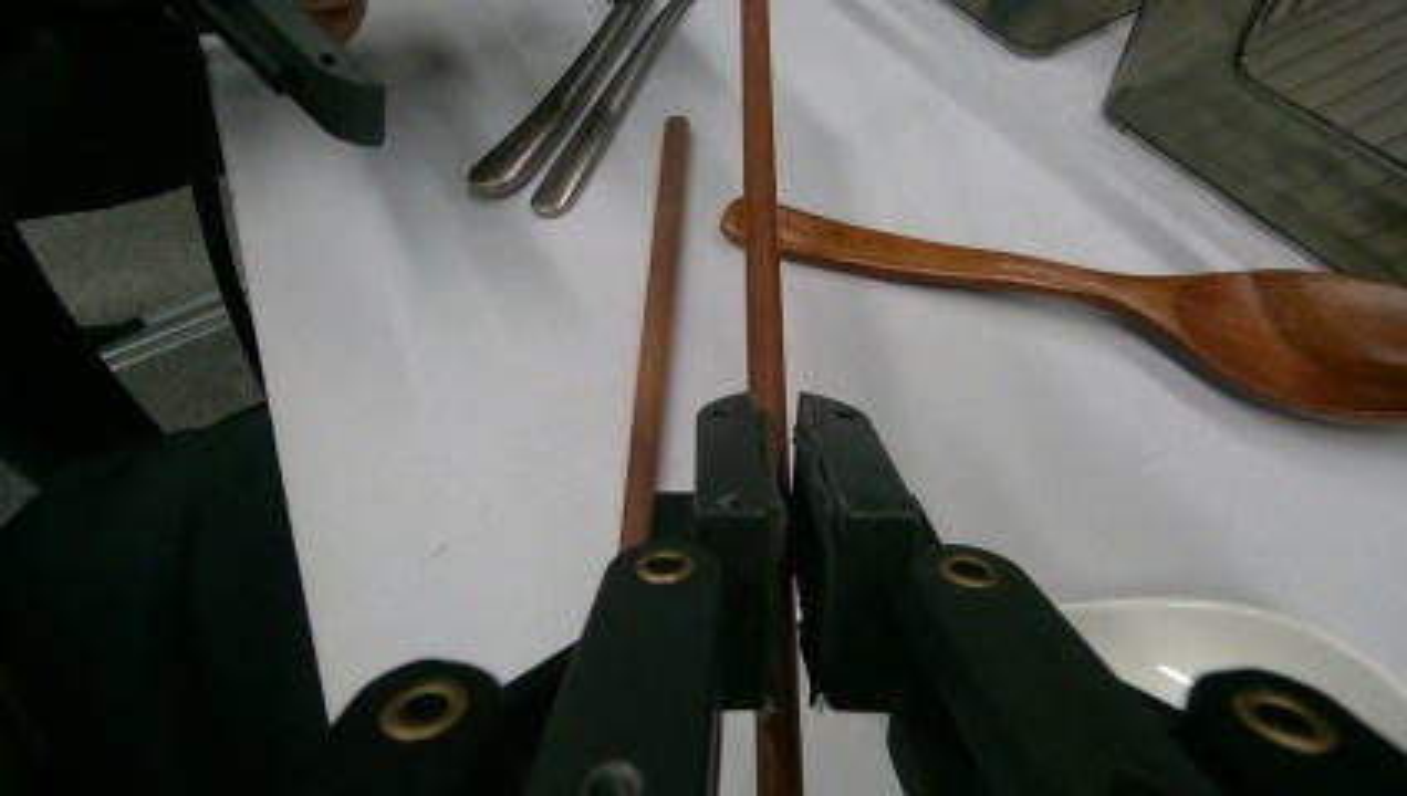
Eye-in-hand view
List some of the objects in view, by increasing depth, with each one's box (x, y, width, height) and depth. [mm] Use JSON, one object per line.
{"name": "white plate", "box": [1062, 600, 345, 150], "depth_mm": 129}
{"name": "wooden spoon", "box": [777, 209, 630, 212], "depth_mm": 166}
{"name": "gray plastic tray", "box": [1105, 0, 302, 282], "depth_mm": 173}
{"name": "silver metal utensil", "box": [531, 0, 159, 216], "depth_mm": 235}
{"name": "silver metal utensil", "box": [468, 0, 182, 196], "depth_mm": 237}

